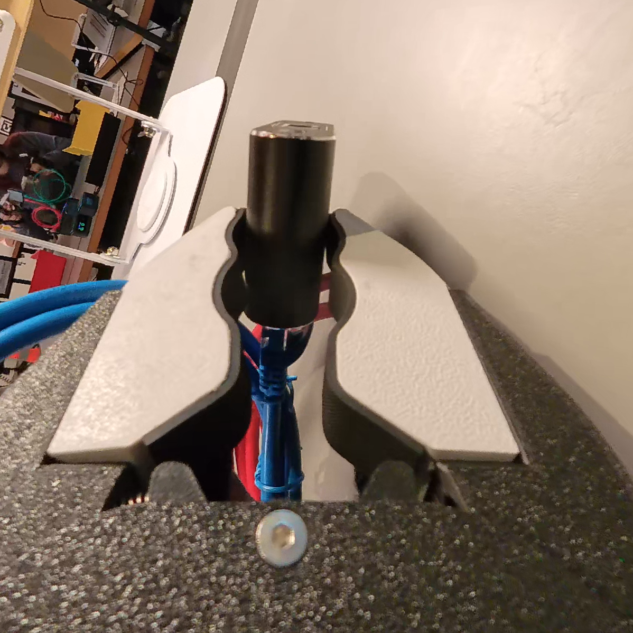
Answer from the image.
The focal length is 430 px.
Input: is the spot at (x=94, y=225) further away than 0.9 m from cam
(yes/no)
Output: Yes.
Input: Camera-wise, the spot at (x=337, y=486) or the spot at (x=245, y=95), which is closer?
Output: spot at (x=337, y=486)
Input: How far away from the viewer does the spot at (x=506, y=186) sit? In meters, please. Number only.
Output: 0.136
Input: I want to know how far the spot at (x=450, y=262) is from the camera. In meters, please. Number only.
Output: 0.149
